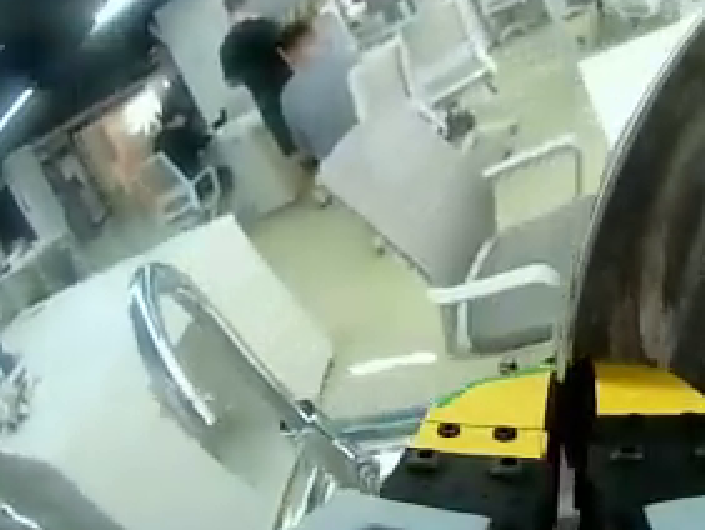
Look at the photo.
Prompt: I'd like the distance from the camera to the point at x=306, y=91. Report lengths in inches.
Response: 91.9 in.

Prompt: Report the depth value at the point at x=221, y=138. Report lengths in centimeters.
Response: 417.4 cm.

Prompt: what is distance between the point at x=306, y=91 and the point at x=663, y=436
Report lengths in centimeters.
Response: 241.6 cm.

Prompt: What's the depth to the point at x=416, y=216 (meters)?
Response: 1.196 m.

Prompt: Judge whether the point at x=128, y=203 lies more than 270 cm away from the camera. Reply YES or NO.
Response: YES.

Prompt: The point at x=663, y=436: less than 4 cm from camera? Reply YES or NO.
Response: NO.

